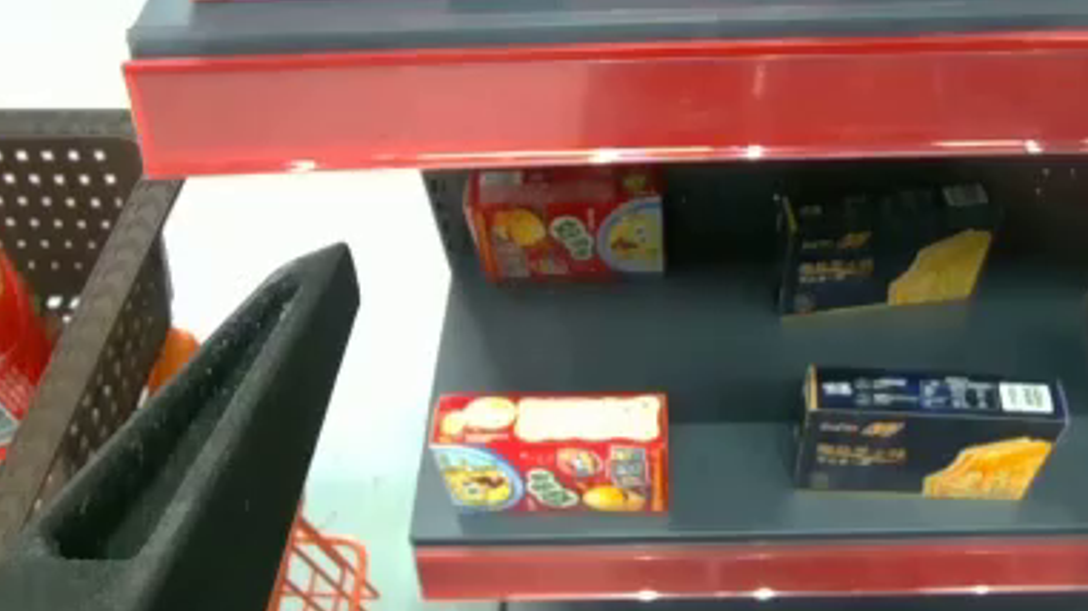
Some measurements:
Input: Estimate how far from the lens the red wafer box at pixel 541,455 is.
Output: 57.4 cm
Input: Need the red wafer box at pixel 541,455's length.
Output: 14.2 cm
